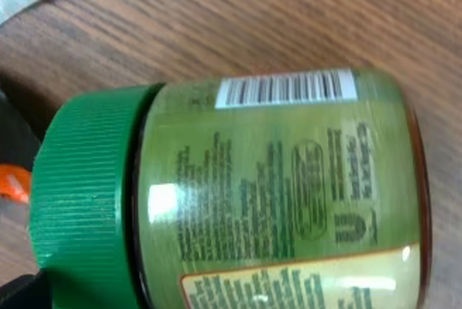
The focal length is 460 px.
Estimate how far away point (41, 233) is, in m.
0.095
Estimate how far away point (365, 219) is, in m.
0.084
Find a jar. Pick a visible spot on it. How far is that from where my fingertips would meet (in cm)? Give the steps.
Where the fingertips would meet: at (266, 299), depth ≈ 9.5 cm
Jar: at (230, 191), depth ≈ 8.7 cm
Ahead = object depth - fingertip depth = 8.7 - 9.5 = -0.8 cm
Right of the fingertips ≈ -0.7 cm
Down from the fingertips ≈ -2.3 cm
Distance = sqrt(ahead^2 + right^2 + down^2) = sqrt((-0.8)^2 + (-0.7)^2 + (-2.3)^2) = 2.5 cm
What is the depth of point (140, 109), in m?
0.101
